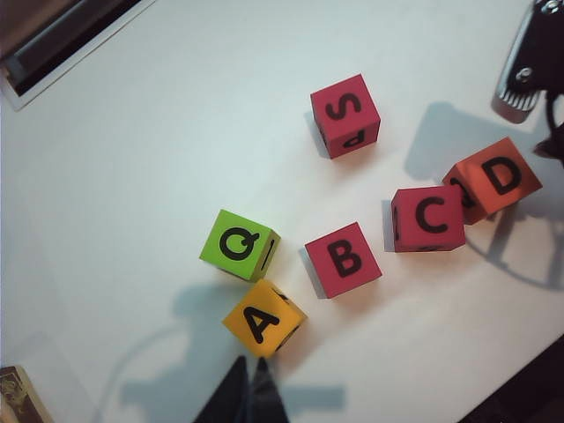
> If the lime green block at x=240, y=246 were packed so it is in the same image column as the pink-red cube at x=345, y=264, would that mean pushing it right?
yes
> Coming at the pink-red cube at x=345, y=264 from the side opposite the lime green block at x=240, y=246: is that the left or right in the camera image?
right
